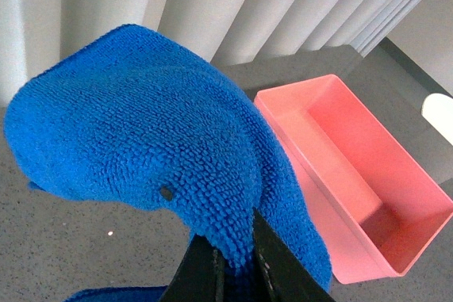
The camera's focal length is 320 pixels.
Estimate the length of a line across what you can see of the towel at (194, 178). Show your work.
Actual size ≈ 14.8 cm
Opposite edges: (47, 70), (330, 279)
Size in pixels = √((330 - 47)² + (279 - 70)²) = 352 px
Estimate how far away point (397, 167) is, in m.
0.578
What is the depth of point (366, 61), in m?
1.003
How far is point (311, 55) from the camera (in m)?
0.882
